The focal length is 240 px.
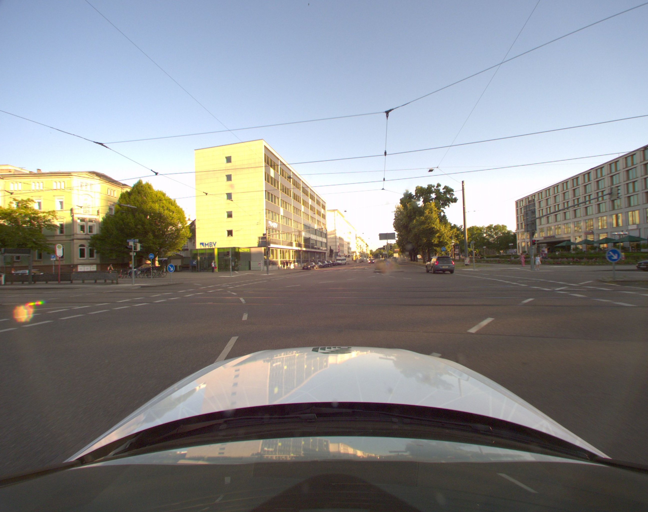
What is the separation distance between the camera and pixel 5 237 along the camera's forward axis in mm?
31353

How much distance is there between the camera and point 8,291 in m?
17.5

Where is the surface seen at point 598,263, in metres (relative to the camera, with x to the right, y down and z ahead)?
(29.70, 1.01, 26.73)

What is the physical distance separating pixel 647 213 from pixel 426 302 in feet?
253

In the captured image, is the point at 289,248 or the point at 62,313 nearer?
the point at 62,313

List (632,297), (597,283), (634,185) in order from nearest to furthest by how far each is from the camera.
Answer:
(632,297) → (597,283) → (634,185)

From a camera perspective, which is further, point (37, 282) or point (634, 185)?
point (634, 185)

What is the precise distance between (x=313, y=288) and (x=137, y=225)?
37.7m

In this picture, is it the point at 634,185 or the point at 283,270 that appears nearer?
the point at 283,270

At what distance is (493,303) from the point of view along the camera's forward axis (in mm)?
7344

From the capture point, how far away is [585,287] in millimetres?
9605

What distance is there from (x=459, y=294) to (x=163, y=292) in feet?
48.3

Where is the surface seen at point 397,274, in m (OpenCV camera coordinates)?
(6.30, 1.78, 22.02)

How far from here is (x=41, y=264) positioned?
3823 centimetres

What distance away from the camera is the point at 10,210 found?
3231cm

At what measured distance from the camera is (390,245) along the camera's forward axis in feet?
101

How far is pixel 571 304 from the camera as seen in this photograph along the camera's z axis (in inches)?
266

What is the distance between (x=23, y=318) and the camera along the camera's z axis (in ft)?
23.7

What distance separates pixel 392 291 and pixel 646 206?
75892mm

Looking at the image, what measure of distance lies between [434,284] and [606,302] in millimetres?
6011

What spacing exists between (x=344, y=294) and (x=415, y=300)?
2.90 metres

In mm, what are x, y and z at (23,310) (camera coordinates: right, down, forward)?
(-10896, 1980, 8651)

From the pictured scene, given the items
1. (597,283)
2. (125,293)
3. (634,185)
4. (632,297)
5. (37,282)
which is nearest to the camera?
(632,297)
